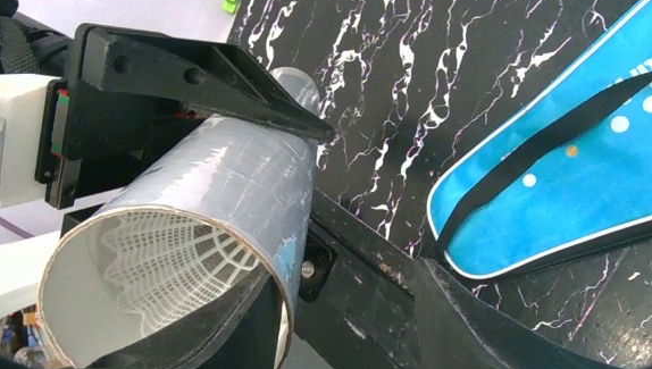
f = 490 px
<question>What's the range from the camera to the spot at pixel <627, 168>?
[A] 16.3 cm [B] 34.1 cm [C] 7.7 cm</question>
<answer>[B] 34.1 cm</answer>
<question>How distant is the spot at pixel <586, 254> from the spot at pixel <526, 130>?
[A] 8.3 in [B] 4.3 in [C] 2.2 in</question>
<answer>[B] 4.3 in</answer>
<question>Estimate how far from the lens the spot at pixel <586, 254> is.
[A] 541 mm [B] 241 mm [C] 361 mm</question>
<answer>[C] 361 mm</answer>
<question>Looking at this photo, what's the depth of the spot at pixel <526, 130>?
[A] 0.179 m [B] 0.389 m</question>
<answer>[B] 0.389 m</answer>
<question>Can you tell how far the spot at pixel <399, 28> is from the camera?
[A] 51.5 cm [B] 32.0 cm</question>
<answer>[A] 51.5 cm</answer>
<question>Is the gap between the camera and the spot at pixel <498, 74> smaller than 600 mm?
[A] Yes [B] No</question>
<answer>[A] Yes</answer>
